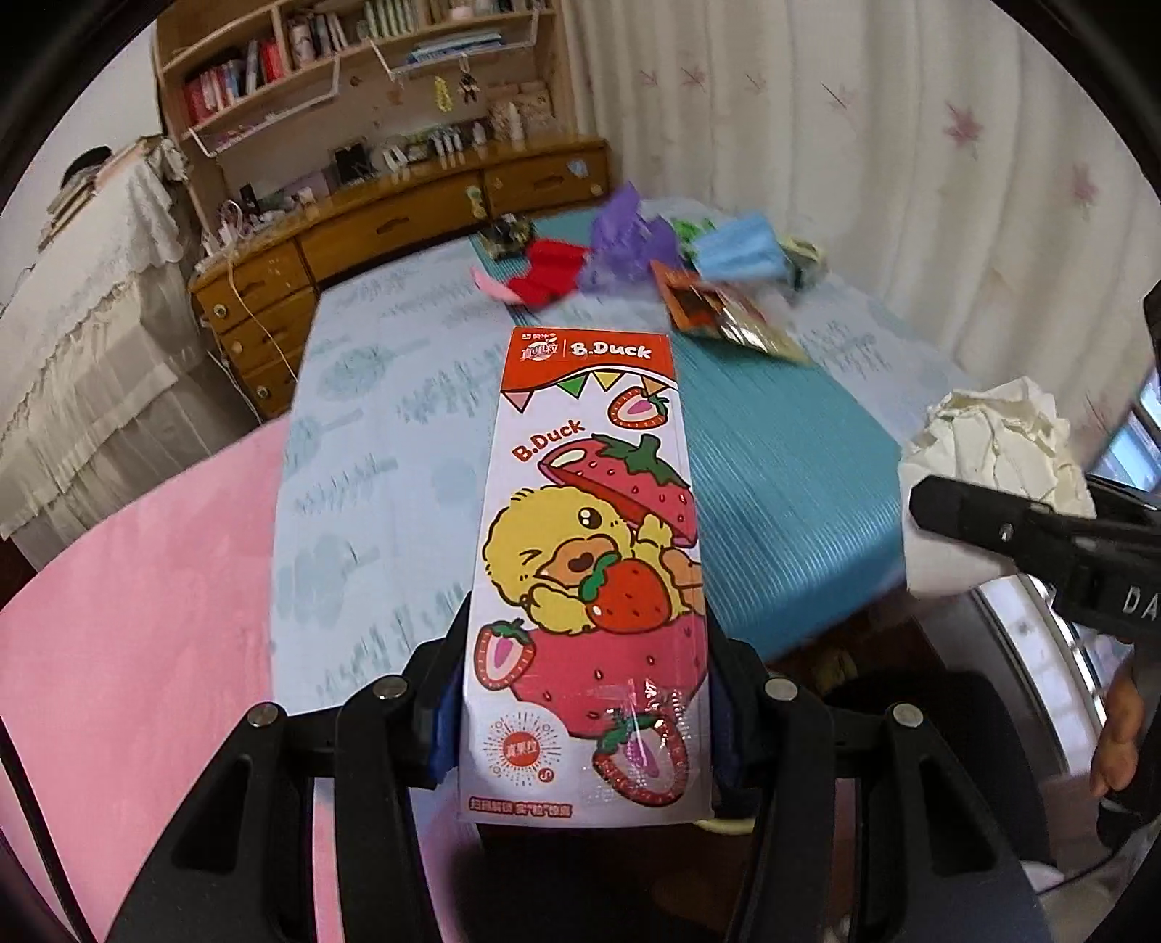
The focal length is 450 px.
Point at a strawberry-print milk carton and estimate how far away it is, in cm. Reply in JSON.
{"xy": [586, 698], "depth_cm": 7.9}
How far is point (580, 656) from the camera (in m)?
0.084
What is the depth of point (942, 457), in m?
0.117
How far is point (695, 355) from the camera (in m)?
0.361
